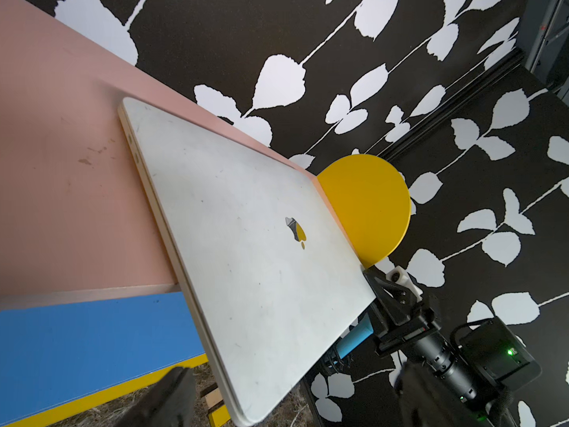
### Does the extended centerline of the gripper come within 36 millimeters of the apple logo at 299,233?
No.

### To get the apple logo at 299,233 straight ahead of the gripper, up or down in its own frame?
Down.

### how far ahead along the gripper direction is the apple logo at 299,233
About 8 inches.

